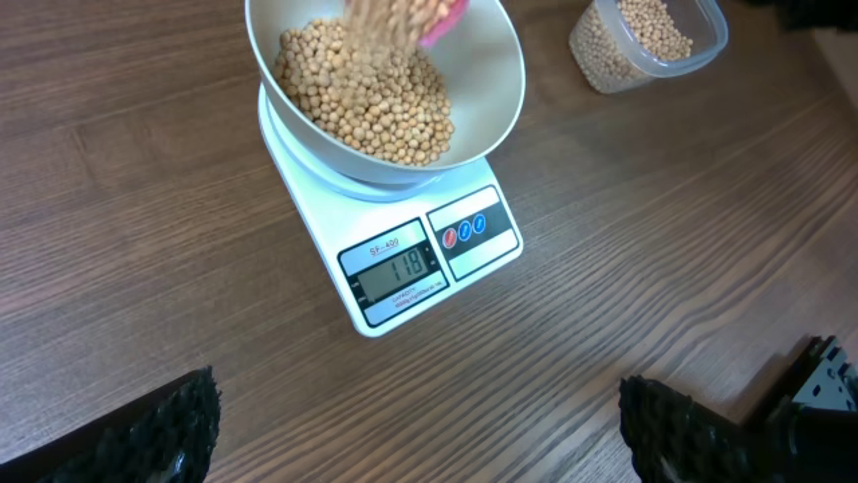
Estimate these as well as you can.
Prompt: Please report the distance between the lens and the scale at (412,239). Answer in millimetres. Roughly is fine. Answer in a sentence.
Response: The scale has a depth from the camera of 308 mm.

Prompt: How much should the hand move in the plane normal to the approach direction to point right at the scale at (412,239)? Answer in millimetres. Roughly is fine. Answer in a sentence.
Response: The in-plane displacement from the gripper axis to the scale at (412,239) amounts to 12 mm to the left and 61 mm down.

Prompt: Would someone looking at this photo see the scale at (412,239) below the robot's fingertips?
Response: No.

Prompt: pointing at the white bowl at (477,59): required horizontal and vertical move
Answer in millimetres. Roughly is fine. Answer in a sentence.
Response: To aim the arm at the white bowl, jog it 34 mm to the right and 53 mm up.

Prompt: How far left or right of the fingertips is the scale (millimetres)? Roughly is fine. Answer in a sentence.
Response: The left/right gap between the gripper fingers and the scale measures 12 mm to the left.

